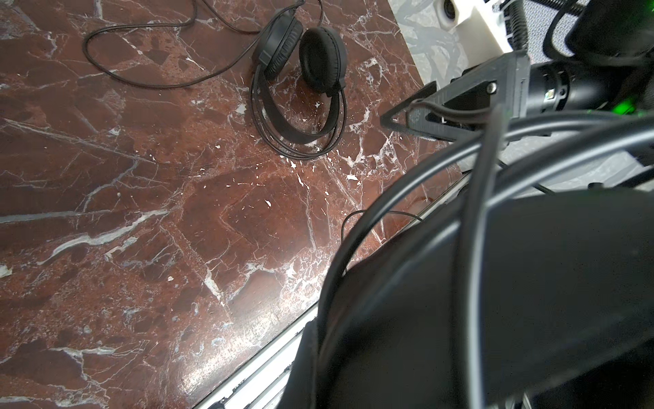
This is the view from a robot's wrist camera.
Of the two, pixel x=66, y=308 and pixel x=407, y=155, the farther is pixel x=407, y=155.
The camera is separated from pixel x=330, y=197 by 452 mm.
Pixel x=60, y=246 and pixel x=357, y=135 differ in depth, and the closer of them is pixel x=60, y=246.
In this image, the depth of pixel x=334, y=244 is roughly 436 mm.
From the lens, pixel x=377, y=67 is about 597 mm away.
